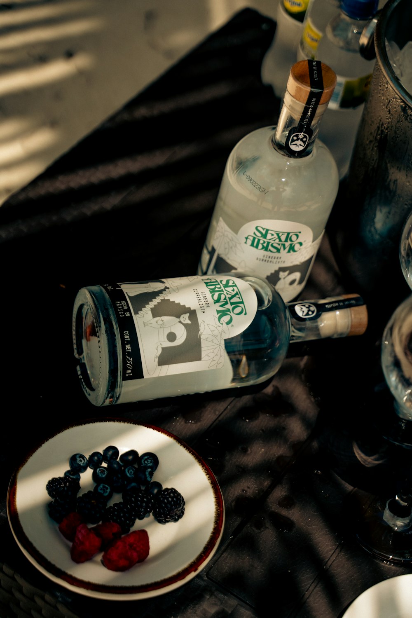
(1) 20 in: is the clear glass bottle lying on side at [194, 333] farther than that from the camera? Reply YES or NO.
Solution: YES.
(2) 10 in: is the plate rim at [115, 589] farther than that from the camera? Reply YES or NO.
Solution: YES.
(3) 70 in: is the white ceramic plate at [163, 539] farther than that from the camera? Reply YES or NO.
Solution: NO.
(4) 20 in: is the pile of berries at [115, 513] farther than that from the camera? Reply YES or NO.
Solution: YES.
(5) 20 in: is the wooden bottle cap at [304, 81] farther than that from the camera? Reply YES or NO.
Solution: YES.
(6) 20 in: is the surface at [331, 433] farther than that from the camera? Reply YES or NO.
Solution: YES.
